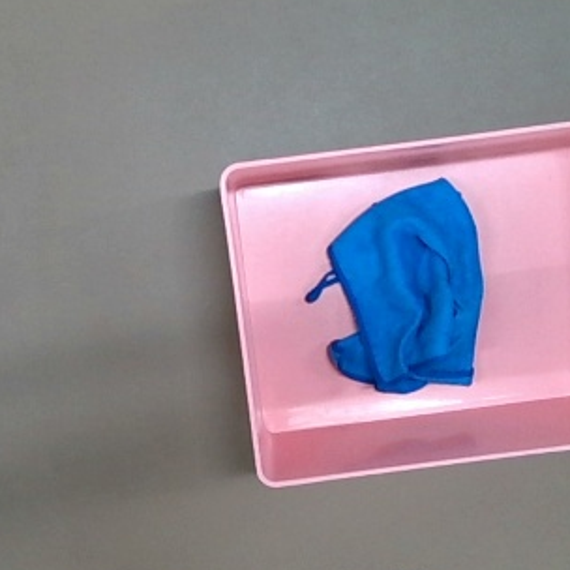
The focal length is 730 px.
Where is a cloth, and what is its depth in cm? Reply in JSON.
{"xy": [405, 257], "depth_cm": 58.9}
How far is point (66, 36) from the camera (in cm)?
58.7
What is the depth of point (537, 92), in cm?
59.2
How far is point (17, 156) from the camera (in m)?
0.602
